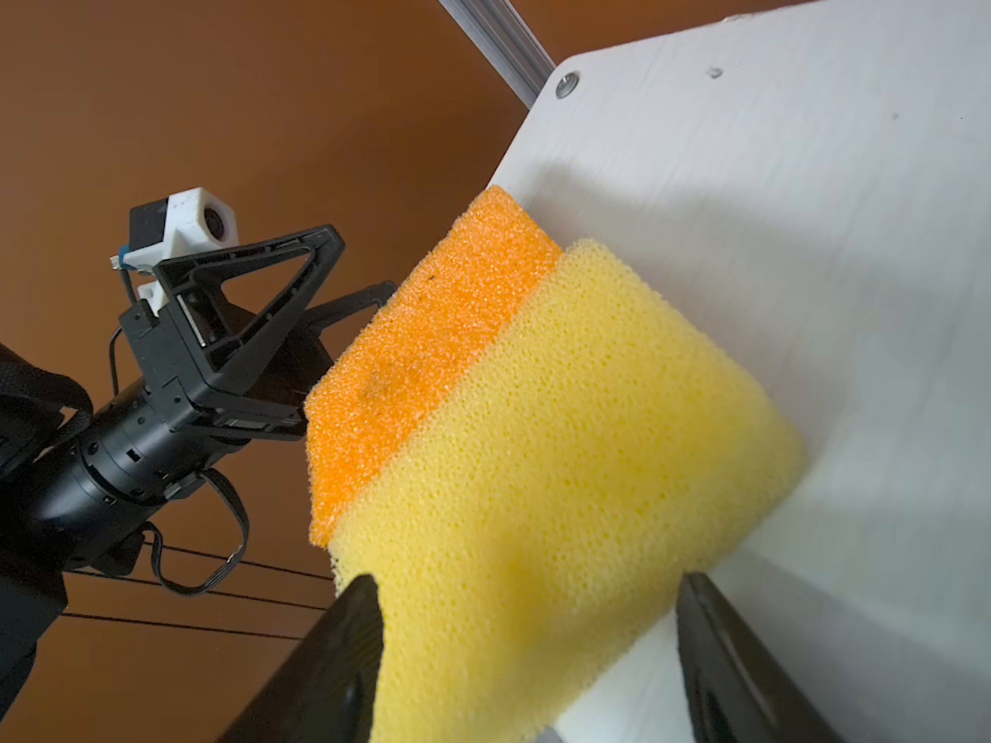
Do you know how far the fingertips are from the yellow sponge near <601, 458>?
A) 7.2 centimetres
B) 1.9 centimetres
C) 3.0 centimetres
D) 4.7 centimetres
C
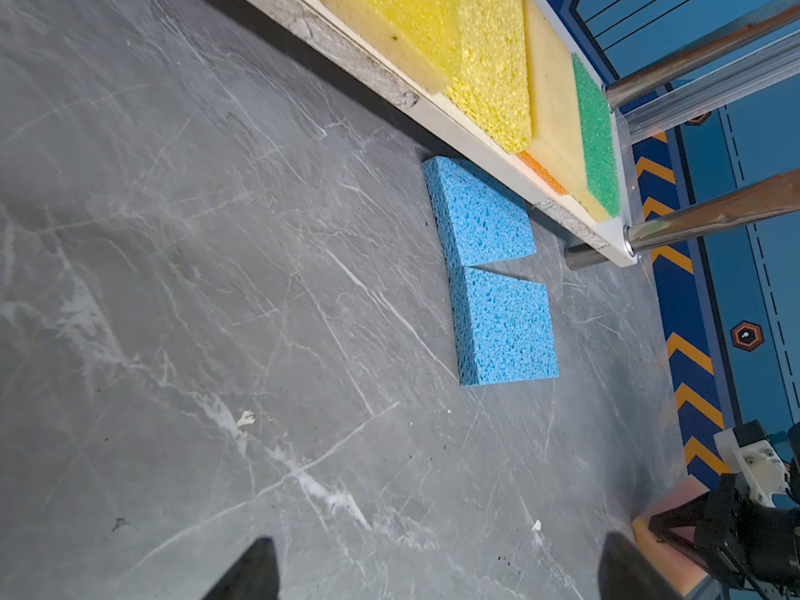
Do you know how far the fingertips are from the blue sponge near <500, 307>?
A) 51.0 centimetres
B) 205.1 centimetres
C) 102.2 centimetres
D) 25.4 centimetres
D
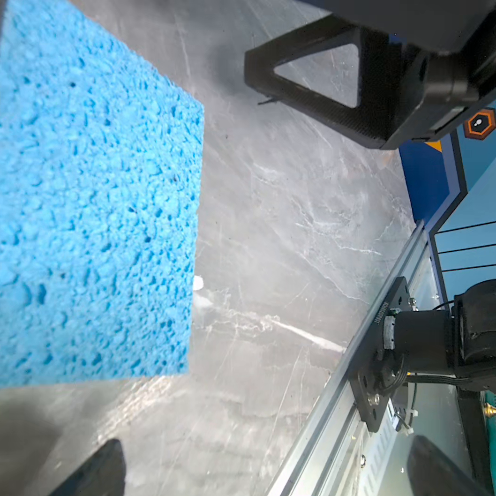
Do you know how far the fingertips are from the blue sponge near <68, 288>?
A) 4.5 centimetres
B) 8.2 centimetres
B
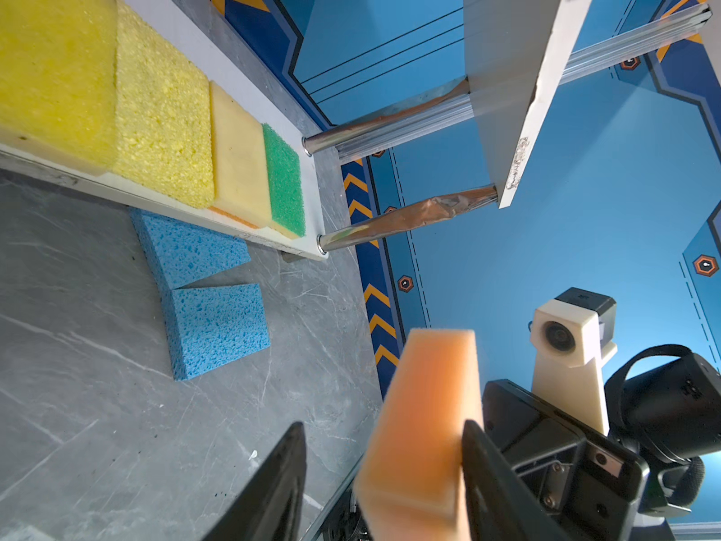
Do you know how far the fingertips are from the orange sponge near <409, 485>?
1.5 centimetres
